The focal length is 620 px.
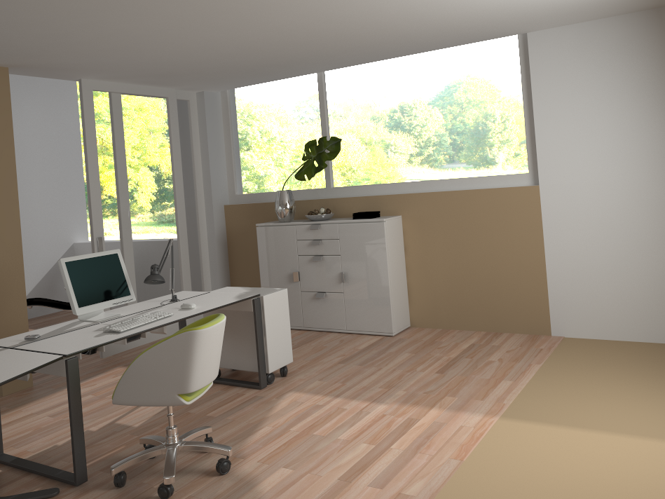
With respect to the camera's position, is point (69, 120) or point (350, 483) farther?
point (69, 120)

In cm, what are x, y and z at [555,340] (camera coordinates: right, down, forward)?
(187, 76, 529)

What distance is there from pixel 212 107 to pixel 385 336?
129 inches

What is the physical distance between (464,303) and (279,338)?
1917 millimetres

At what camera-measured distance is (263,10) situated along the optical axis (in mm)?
3877

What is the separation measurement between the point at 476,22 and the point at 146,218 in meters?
3.78

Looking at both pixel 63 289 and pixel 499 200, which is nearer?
pixel 499 200

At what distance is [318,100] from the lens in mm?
6470

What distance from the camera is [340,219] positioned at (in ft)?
20.1

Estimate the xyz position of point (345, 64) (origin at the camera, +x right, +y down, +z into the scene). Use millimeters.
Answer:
(124, -1826, 5931)

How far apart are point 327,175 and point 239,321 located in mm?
2269

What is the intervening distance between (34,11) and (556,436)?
3.84 m

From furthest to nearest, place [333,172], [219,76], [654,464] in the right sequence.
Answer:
1. [333,172]
2. [219,76]
3. [654,464]

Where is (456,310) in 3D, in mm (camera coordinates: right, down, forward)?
(1161, 560, 5860)

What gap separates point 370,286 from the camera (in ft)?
19.3

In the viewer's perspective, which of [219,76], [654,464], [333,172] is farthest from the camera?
[333,172]

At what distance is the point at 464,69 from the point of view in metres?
5.58

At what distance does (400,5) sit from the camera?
3985 millimetres

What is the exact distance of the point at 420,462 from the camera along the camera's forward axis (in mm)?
3328

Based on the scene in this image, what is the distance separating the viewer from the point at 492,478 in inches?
122

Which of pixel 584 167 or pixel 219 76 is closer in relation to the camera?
pixel 584 167

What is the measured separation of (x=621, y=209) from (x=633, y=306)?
31.1 inches

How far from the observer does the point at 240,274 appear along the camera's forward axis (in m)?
7.22
